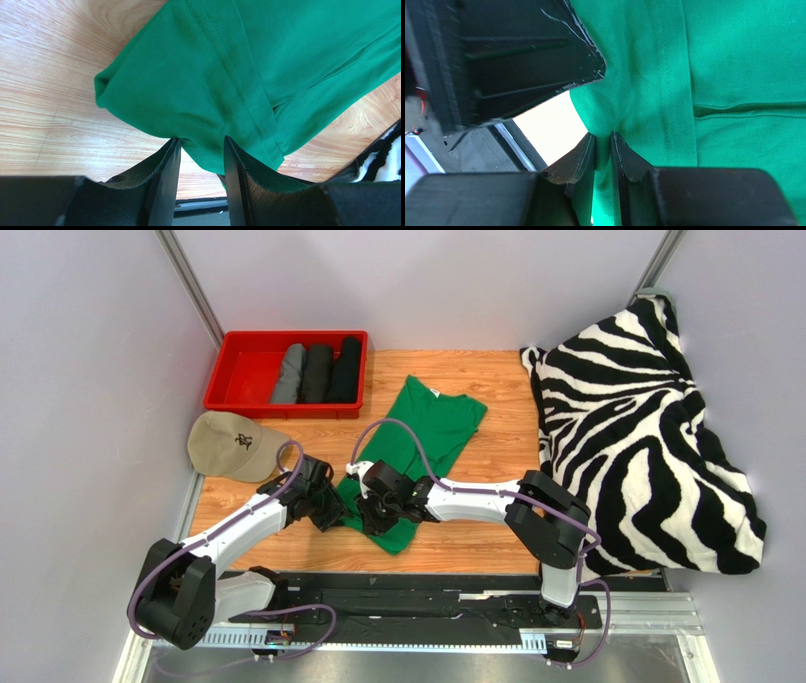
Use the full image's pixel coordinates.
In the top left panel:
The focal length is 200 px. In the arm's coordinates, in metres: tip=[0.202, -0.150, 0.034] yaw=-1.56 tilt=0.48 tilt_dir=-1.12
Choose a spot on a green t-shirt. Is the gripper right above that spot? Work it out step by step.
Green t-shirt: pixel (226, 71)
Where the gripper would land: (195, 129)
Gap right in the picture ≈ 0.029 m
Gap up in the picture ≈ 0.039 m
Picture right, in the arm's axes = (cos(yaw), sin(yaw)) = (cos(-1.56), sin(-1.56)) = (0.011, -1.000)
Picture up, in the arm's axes = (-sin(yaw), cos(yaw)) = (1.000, 0.011)
Move = gap right × picture right + gap up × picture up = 0.029 × (0.011, -1.000) + 0.039 × (1.000, 0.011) = (0.039, -0.029) m
Target = tip + move = (0.202, -0.150) + (0.039, -0.029) = (0.241, -0.179) m
Length of the move = √(0.039² + (-0.029)²) = 0.049 m
Lined up (within 0.02 m)? 0.049 ≥ 0.02, so no
